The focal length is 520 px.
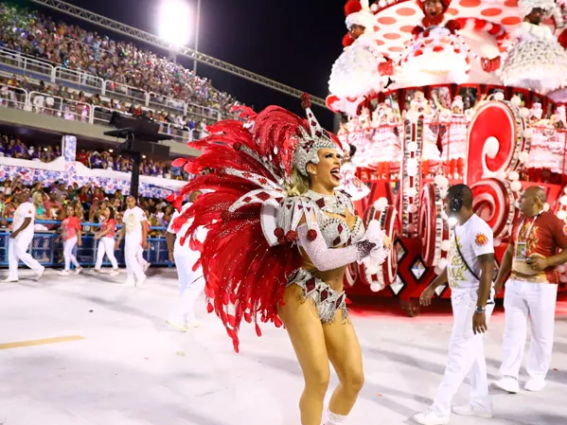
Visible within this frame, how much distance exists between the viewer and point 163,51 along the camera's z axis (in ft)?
107

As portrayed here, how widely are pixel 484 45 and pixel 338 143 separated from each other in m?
8.06

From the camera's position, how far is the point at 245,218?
10.2 ft

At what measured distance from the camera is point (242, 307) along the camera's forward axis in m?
3.17

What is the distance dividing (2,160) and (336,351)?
18.6m

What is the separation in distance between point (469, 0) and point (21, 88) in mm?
17012

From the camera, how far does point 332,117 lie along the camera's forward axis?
38.4m

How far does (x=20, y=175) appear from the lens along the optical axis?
738 inches

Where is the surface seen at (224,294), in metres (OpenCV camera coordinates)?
(-0.36, 0.51, 3.23)

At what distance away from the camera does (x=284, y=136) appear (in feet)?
10.7

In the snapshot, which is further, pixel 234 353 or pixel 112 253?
pixel 112 253

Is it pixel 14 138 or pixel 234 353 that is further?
pixel 14 138

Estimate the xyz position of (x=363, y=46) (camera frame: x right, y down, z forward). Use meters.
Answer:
(1.52, -3.13, 9.82)

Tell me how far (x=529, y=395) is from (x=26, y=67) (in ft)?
74.1

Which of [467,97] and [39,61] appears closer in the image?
[467,97]

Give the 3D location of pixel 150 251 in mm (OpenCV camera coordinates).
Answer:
(-3992, 1172, 15955)

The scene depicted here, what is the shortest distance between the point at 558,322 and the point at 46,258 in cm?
1200

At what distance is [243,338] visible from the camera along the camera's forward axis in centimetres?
651

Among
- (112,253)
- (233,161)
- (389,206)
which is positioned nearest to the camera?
(233,161)

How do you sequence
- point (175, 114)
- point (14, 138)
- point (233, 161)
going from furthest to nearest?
point (175, 114), point (14, 138), point (233, 161)

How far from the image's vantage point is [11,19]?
24.1 meters

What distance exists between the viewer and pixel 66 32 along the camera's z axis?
26283mm

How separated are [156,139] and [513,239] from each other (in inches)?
493
